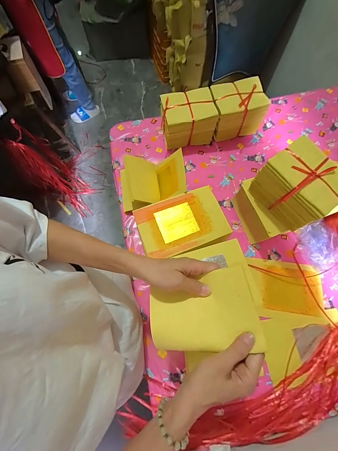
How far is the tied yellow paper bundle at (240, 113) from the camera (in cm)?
71.5
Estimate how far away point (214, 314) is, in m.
0.29
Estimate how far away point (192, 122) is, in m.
0.65
